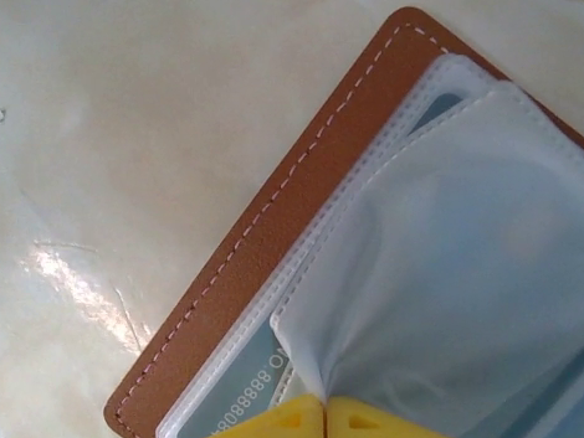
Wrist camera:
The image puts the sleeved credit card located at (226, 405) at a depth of 100 millimetres.
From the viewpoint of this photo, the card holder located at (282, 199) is 101 millimetres away.
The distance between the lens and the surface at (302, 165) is 101 millimetres.
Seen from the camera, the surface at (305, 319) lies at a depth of 93 millimetres.
